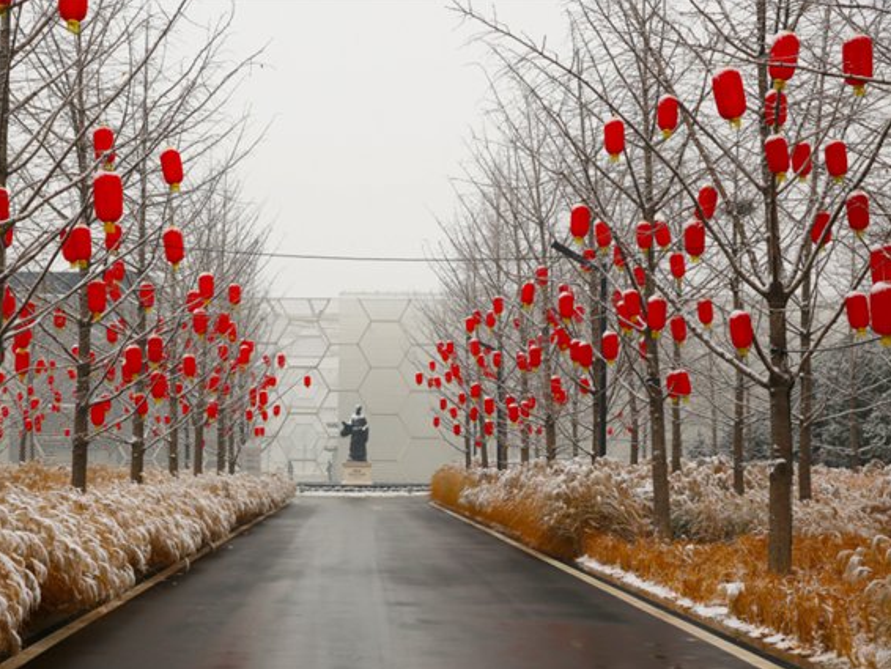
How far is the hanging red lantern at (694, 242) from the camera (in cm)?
982.8
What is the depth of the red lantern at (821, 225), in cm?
972.7
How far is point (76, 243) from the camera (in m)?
8.703
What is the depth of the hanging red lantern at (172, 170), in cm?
875.8
